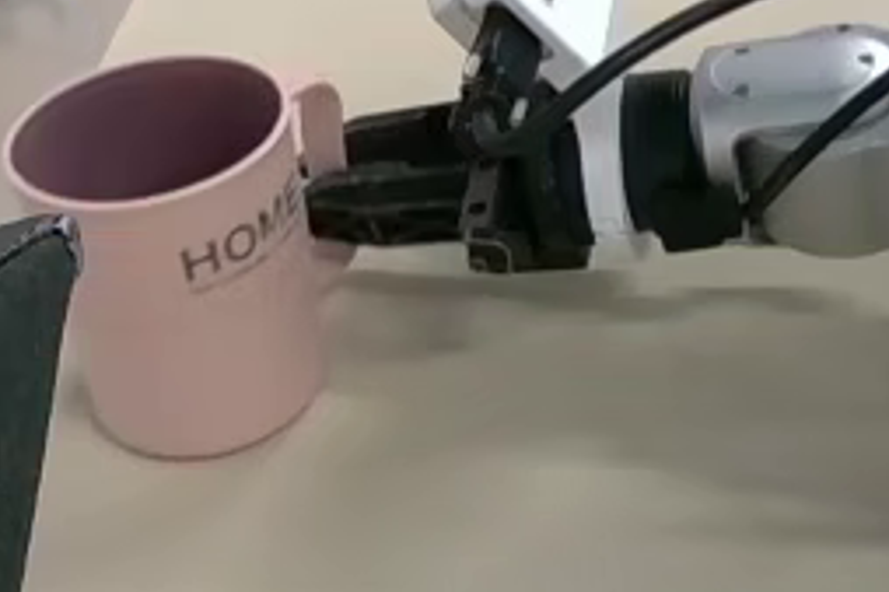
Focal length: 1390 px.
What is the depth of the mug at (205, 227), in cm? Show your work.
True size ≈ 12.2 cm
Opposite edges: (146, 63), (279, 428)
Apparent size = √((279 − 146)² + (428 − 63)²) = 388 px
Depth = focal length × true size / apparent size = 1390 × 12.2 / 388 = 43.7 cm
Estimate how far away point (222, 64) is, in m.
0.427
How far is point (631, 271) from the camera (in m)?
0.462
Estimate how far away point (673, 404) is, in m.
0.410
